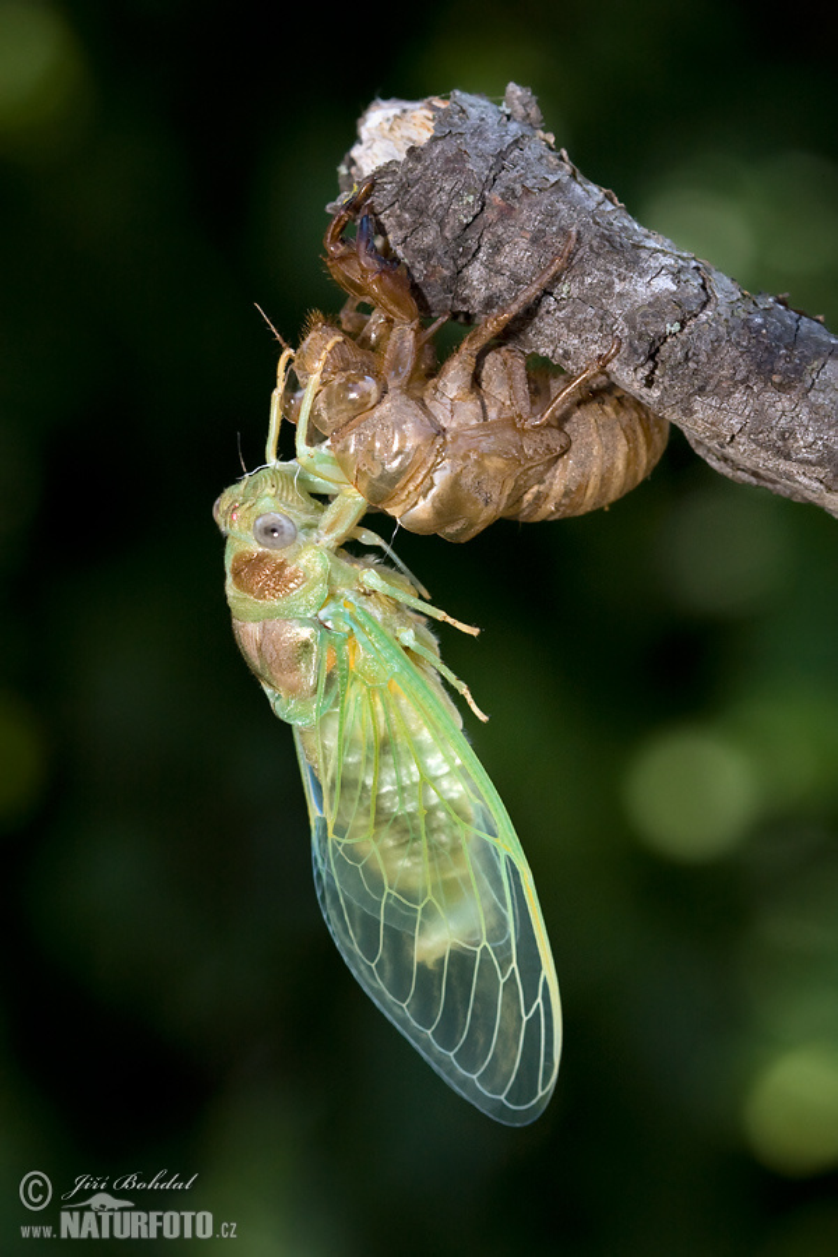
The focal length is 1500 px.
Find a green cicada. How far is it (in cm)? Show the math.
Pixel: (394, 781)
Edges: (282, 356), (523, 1122)
Apparent span = sqrt((523 - 282)**2 + (1122 - 356)**2) = 803 px
True span ~ 6.0 cm
Distance from the camera = focal length * true span / apparent span = 1500 * 6.0 / 803 = 11.2 cm
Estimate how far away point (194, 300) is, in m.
0.13
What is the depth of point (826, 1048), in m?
0.12
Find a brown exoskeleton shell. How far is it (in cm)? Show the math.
Pixel: (460, 408)
Edges: (309, 324), (622, 495)
Apparent span = sqrt((622 - 309)**2 + (495 - 324)**2) = 357 px
True span ~ 2.4 cm
Distance from the camera = focal length * true span / apparent span = 1500 * 2.4 / 357 = 10.1 cm
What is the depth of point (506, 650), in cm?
12.8
